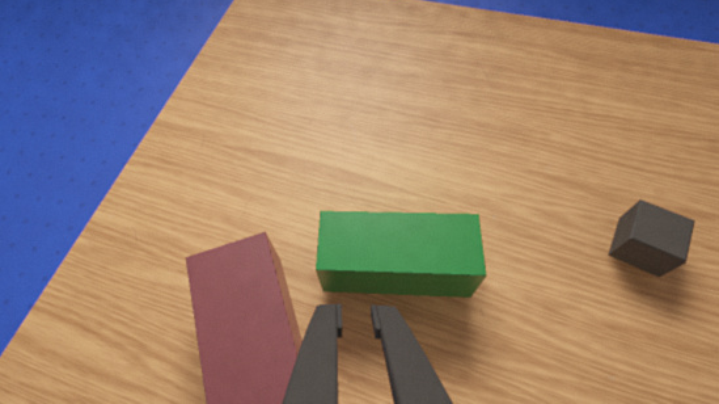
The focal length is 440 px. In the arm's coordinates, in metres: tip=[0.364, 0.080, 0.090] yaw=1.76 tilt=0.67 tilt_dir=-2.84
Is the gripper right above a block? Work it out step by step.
Block: at (400, 253)
Going straight down, the gripper lands at: (361, 349)
Error right in the image ~ 0.022 m
Error up in the image ~ 0.040 m
Image right, in the arm's axes = (cos(yaw), sin(yaw)) = (cos(1.76), sin(1.76)) = (-0.188, 0.982)
Image up, in the arm's axes = (-sin(yaw), cos(yaw)) = (-0.982, -0.188)
Move = error right * image right + error up * image up = 0.022 * (-0.188, 0.982) + 0.040 * (-0.982, -0.188) = (-0.043, 0.014) m
New position = tip + move = (0.364, 0.080) + (-0.043, 0.014) = (0.321, 0.094) m
Distance to move = sqrt((-0.043)**2 + 0.014**2) = 0.045 m
Lined up (within 0.02 m)? 0.045 >= 0.02, so no
